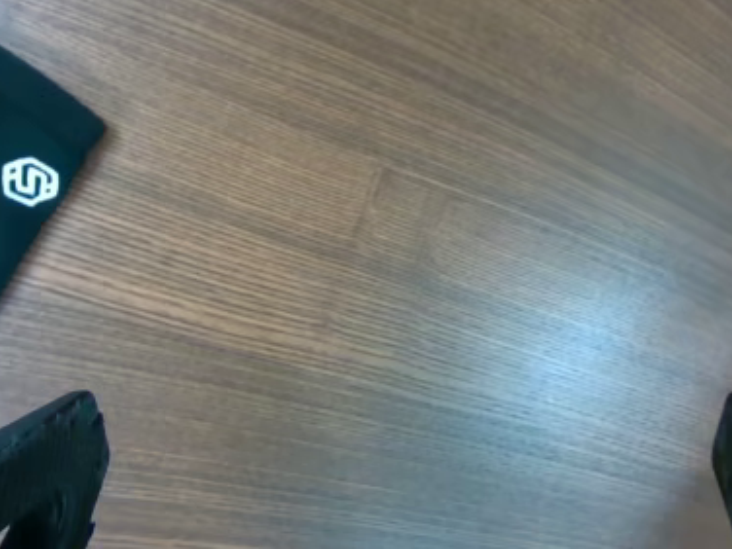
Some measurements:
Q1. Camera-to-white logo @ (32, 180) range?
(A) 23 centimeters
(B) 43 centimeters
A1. A

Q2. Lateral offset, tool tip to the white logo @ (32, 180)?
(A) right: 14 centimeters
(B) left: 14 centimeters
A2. B

